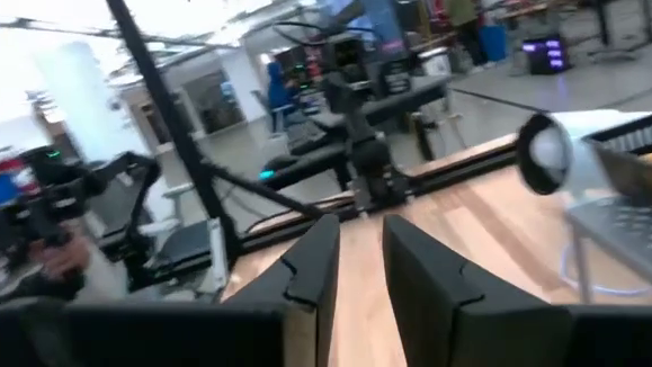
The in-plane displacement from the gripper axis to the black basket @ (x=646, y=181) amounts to 222 mm right and 48 mm down.
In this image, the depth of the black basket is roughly 264 mm.
